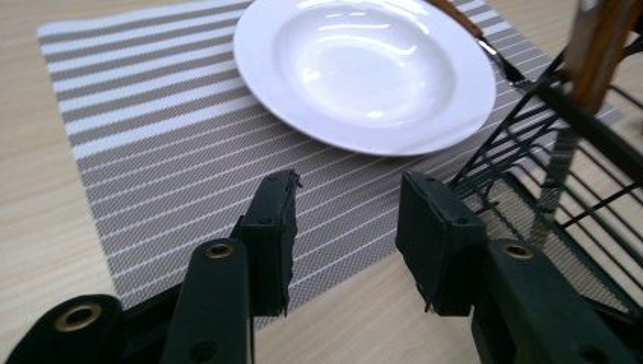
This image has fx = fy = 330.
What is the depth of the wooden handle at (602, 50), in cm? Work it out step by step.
True size ≈ 1.5 cm
Edges: (571, 38), (620, 58)
Size in pixels = √((620 − 571)² + (58 − 38)²) = 53 px
Depth = focal length × true size / size in pixels = 330 × 1.5 / 53 = 9.3 cm
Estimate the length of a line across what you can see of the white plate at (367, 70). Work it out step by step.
True size ≈ 19.6 cm
Edges: (243, 78), (493, 78)
Size in pixels = 493 − 243 = 250 px
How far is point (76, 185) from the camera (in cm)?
20.5
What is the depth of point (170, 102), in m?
0.250
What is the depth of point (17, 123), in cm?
22.3
